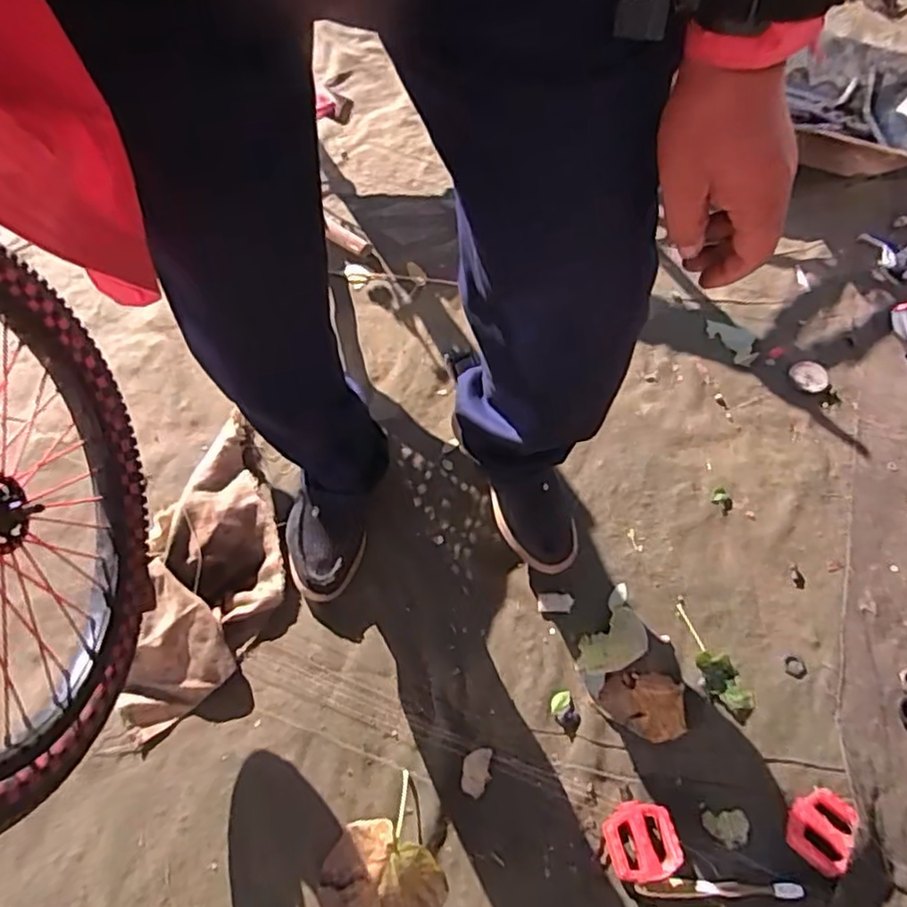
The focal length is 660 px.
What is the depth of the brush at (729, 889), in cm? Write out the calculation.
Edge pixels: (631, 887), (804, 889)
Real span across the line of sight ≈ 18.9 cm
Span in pixels = √((804 - 631)² + (889 - 887)²) = 173 px
Distance from the camera = focal length · real span / span in pixels = 660 · 18.9 / 173 = 72.1 cm
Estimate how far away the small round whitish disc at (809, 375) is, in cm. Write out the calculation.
Edge pixels: (788, 377), (829, 377)
Real span across the line of sight ≈ 6.5 cm
Span in pixels = 829 - 788 = 41 px
Distance from the camera = focal length · real span / span in pixels = 660 · 6.5 / 41 = 104.6 cm
